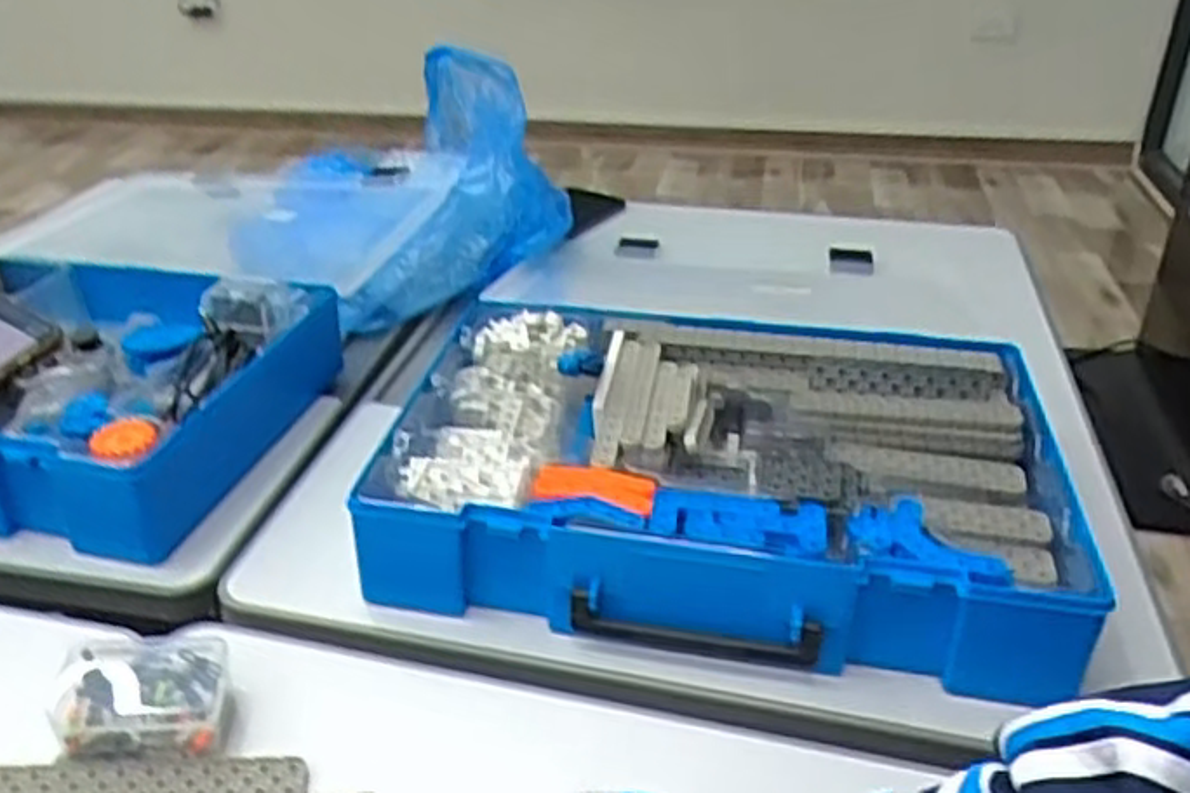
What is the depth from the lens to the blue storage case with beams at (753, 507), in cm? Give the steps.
Opposite edges: (360, 473), (1114, 589)
True size across the line of sight: about 44.3 cm
Size in the image = sqrt((1114 - 360)^2 + (589 - 473)^2) = 763 px
Focal length: about 1060 px
Distance = focal length * true size / size in the image = 1060 * 44.3 / 763 = 61.5 cm
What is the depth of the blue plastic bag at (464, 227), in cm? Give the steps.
Opposite edges: (287, 229), (525, 102)
True size across the line of sight: about 24.9 cm
Size in the image = sqrt((525 - 287)^2 + (229 - 102)^2) = 270 px
Distance = focal length * true size / size in the image = 1060 * 24.9 / 270 = 97.8 cm
